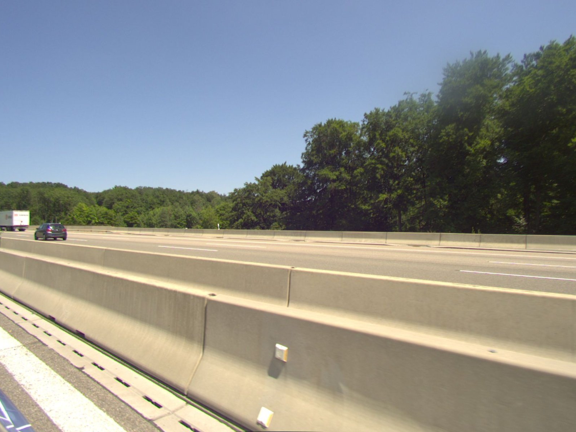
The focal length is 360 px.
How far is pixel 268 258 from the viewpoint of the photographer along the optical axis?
14.0 meters

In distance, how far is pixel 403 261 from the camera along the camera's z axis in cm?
1342

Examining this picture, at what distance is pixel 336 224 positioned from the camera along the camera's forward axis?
61.2m

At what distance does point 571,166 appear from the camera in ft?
116

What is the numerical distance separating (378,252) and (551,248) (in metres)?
9.28

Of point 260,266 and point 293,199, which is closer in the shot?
point 260,266

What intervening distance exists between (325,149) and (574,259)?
5129 centimetres

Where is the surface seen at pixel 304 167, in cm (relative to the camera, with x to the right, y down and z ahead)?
(305, -880, 6652)

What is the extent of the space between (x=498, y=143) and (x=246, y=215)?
136 ft

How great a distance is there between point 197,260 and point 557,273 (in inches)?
443

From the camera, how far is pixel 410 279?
9099 mm

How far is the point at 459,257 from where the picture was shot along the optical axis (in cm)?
1527

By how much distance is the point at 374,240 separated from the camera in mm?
25089

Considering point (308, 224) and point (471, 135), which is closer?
point (471, 135)

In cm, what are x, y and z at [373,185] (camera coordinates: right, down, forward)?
(1341, -461, 5649)

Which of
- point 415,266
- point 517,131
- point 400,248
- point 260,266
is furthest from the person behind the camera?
point 517,131

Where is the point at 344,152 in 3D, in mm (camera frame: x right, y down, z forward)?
(10132, -11216, 64879)

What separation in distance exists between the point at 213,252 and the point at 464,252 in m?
12.3

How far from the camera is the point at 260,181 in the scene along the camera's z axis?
7020cm

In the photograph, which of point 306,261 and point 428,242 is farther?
point 428,242

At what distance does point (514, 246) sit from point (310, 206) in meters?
46.3

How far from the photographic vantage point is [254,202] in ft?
240

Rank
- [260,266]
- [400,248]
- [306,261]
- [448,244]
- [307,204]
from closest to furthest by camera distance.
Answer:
[260,266]
[306,261]
[400,248]
[448,244]
[307,204]
